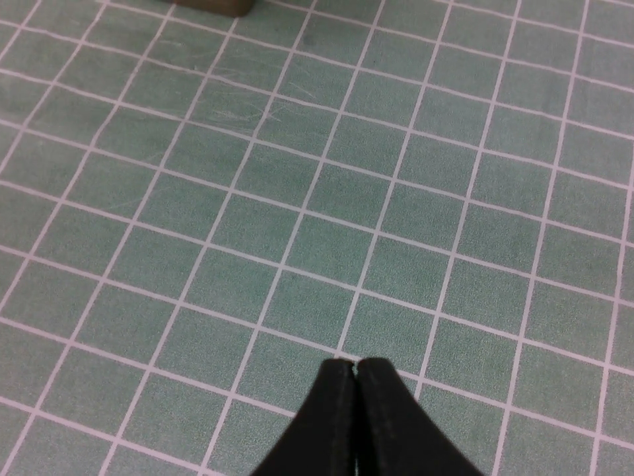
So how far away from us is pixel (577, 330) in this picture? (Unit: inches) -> ~13.3 inches
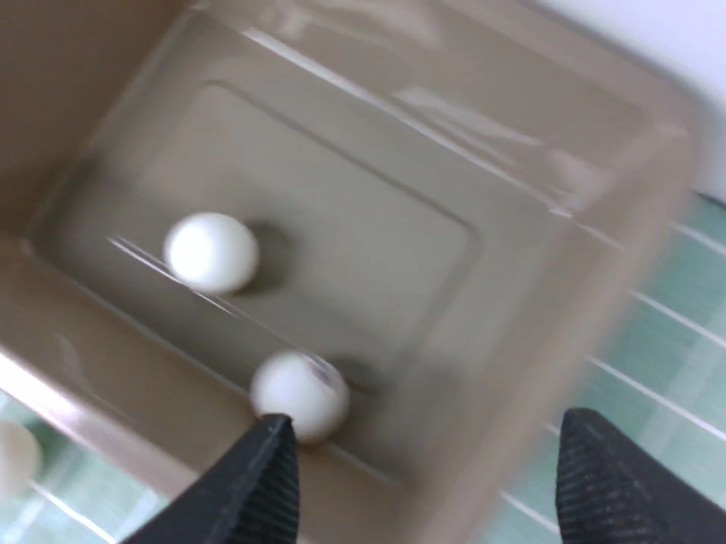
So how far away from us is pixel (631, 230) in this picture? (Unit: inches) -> ~10.0 inches
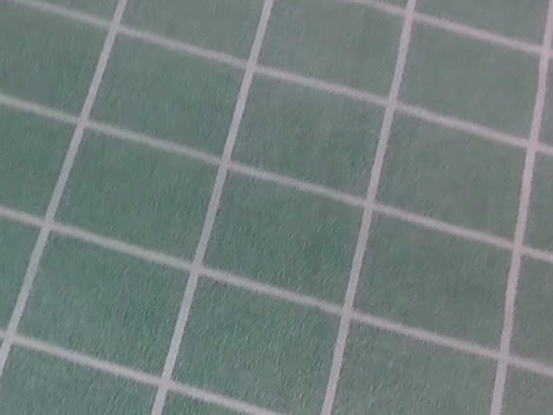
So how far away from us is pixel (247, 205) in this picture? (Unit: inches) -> ~15.0 inches
